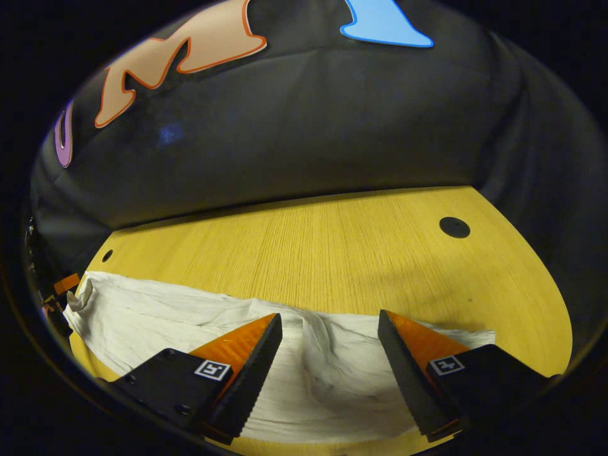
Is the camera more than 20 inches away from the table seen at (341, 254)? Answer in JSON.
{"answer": false}
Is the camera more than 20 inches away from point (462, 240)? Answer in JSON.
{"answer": false}
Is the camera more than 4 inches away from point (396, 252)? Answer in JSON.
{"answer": true}
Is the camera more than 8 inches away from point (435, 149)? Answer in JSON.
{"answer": true}
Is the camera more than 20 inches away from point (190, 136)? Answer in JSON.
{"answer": false}
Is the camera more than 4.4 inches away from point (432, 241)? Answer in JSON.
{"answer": true}
